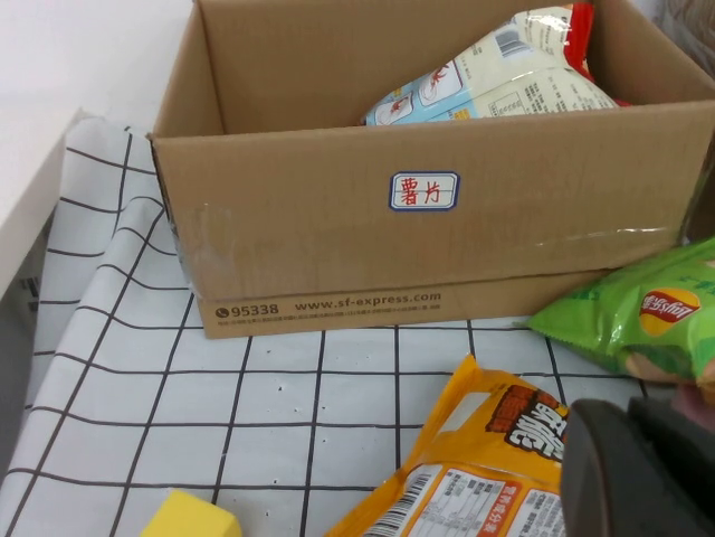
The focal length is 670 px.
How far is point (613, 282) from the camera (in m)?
0.398
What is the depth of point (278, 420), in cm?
39.8
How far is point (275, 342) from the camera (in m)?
0.447
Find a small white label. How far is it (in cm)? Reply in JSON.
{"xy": [416, 190], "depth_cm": 37.8}
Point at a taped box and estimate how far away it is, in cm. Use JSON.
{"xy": [302, 234], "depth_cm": 39.3}
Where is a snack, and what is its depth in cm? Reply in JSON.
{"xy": [480, 474], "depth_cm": 28.4}
